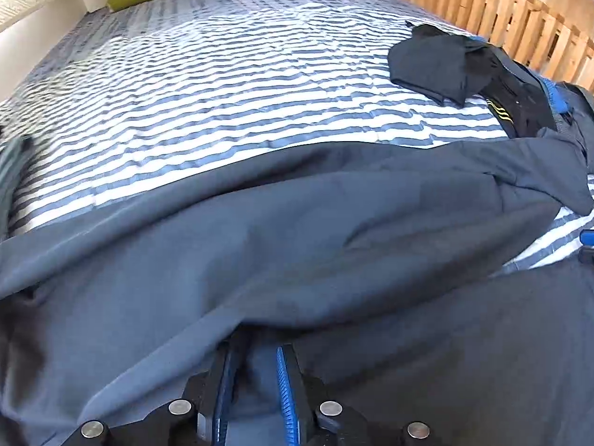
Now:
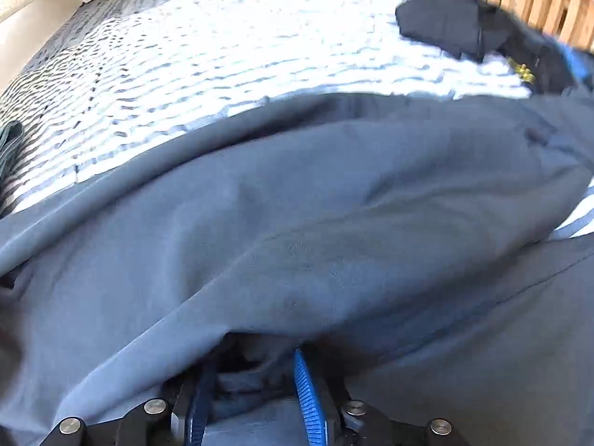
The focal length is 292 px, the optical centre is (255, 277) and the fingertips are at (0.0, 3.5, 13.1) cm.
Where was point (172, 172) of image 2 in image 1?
[187, 211]
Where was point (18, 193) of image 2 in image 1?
[33, 207]
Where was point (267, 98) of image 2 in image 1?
[268, 142]
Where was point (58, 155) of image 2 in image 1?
[72, 175]
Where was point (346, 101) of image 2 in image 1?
[335, 152]
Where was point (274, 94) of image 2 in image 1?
[274, 137]
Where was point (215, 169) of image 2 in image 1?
[224, 210]
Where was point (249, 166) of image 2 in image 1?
[254, 211]
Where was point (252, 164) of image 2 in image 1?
[257, 208]
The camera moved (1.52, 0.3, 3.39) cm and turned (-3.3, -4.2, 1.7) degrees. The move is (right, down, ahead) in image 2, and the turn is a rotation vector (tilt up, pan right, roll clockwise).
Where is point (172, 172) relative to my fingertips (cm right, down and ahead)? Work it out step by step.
Same point in image 1: (187, 211)
Lens distortion: too large to triangulate
Depth: about 15.2 cm
Right of the camera: about -4.7 cm
Down from the camera: about -5.9 cm
From the fingertips = (right, down, depth) - fingertips = (-4.7, -5.9, 15.2) - (0.0, 3.5, 13.1) = (-4.7, -9.4, 2.1) cm
If I closed now, would that point be between the fingertips? no
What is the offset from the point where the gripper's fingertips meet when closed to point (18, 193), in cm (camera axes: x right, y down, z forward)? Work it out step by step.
Same point in image 1: (33, 207)
Lens distortion: too large to triangulate
Depth: about 19.6 cm
Right of the camera: about -22.0 cm
Down from the camera: about -7.8 cm
From the fingertips = (right, down, depth) - fingertips = (-22.0, -7.8, 19.6) - (0.0, 3.5, 13.1) = (-22.0, -11.3, 6.5) cm
If I closed now, would that point be between the fingertips? no
